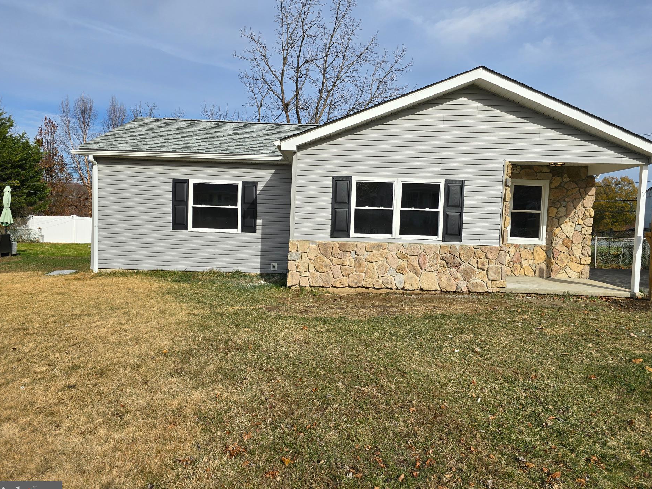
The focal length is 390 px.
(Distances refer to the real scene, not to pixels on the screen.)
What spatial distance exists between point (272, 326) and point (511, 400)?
327 cm

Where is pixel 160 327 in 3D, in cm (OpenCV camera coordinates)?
(-230, 116, 545)

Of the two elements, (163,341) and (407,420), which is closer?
(407,420)

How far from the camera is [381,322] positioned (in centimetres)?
592

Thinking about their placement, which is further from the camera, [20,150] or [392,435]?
[20,150]

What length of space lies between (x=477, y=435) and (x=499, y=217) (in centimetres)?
607

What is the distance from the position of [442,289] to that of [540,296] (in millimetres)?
2009

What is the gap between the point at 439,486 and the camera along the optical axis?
2.33 meters

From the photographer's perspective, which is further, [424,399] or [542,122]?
[542,122]

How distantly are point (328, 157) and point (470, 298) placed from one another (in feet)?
13.5

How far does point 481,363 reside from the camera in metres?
4.31

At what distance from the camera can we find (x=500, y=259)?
26.6ft

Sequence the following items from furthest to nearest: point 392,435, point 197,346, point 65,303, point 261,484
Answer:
point 65,303
point 197,346
point 392,435
point 261,484

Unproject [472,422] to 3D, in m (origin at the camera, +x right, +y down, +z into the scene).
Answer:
(1.16, 1.40, 3.05)

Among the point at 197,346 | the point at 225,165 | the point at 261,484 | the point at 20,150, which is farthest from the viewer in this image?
the point at 20,150

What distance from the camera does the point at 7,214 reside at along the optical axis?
14597 millimetres

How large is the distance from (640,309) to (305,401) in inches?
274

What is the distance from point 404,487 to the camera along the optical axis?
232cm

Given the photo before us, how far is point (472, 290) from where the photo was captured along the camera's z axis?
8172 mm

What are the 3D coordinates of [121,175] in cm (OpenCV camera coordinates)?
(-522, -176, 1000)

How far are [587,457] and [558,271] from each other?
8.34 m

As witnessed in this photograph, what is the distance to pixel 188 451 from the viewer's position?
262 cm

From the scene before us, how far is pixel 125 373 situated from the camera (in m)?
3.86
